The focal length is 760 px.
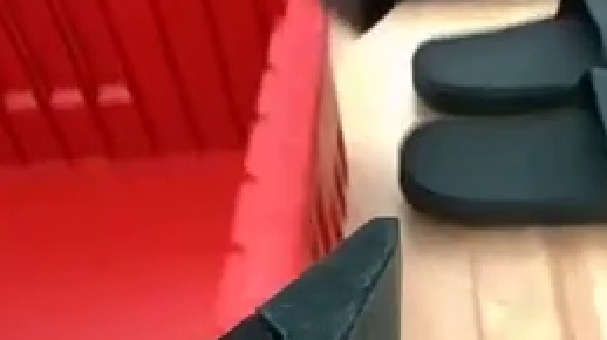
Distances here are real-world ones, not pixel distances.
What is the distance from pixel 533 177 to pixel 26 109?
0.35 m

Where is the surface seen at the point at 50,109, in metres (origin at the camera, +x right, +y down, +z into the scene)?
(-0.169, -0.043, 0.564)

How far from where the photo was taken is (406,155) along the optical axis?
0.50 m

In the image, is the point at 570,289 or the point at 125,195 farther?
the point at 125,195

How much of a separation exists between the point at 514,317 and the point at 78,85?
0.33 meters

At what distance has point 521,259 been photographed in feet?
1.53

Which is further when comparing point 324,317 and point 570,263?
point 570,263

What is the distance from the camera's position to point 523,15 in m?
0.65

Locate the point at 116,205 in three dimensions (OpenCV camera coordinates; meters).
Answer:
(-0.123, 0.023, 0.555)

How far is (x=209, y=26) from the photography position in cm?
50.4

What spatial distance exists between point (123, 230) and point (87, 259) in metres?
0.03

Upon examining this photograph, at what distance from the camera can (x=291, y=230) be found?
246 mm

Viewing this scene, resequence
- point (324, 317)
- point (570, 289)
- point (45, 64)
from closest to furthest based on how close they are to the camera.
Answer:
point (324, 317)
point (570, 289)
point (45, 64)

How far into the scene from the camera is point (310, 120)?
0.928 feet

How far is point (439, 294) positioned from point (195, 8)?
235mm

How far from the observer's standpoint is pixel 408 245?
0.49 meters

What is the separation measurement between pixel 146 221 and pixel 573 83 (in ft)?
1.02

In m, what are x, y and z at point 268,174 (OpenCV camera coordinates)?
(-0.010, 0.001, 0.264)

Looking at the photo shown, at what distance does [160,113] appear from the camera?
55.6 cm

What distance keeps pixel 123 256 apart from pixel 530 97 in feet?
0.97

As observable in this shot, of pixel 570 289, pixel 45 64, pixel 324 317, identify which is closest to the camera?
pixel 324 317

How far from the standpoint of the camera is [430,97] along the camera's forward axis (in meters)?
0.57
